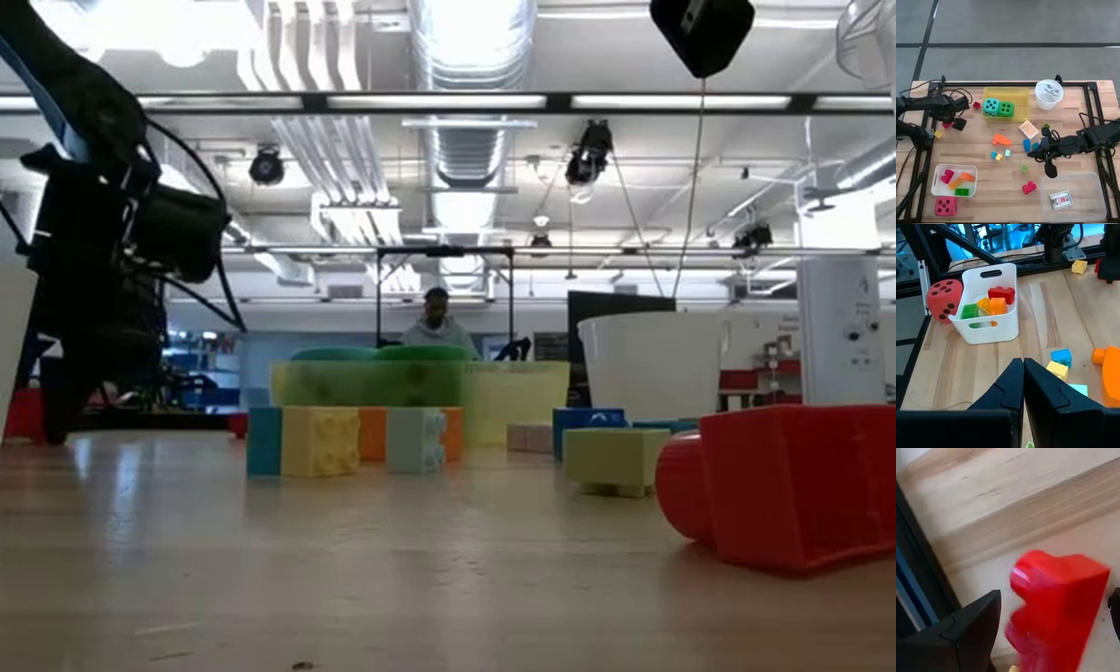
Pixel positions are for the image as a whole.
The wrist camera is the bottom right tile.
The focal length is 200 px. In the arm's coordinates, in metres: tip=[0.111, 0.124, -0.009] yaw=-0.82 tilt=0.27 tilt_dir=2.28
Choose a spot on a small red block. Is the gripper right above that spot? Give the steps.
Small red block: pixel (1053, 603)
Where the gripper would land: (1055, 596)
Offset right in the image ≈ 0.003 m
Offset up in the image ≈ 0.011 m (as if seen from straight overhead; perspective puts the point's pixel below the landing spot)
Image right, in the arm's axes = (cos(yaw), sin(yaw)) = (cos(-0.82), sin(-0.82)) = (0.682, -0.731)
Image up, in the arm's axes = (-sin(yaw), cos(yaw)) = (0.731, 0.682)
Move = offset right × image right + offset up × image up = 0.003 × (0.682, -0.731) + 0.011 × (0.731, 0.682) = (0.010, 0.005) m
New position = tip + move = (0.111, 0.124) + (0.010, 0.005) = (0.121, 0.129) m
Distance to move = √(0.010² + 0.005²) = 0.011 m
Lined up (within 0.02 m)? 0.011 < 0.02, so yes
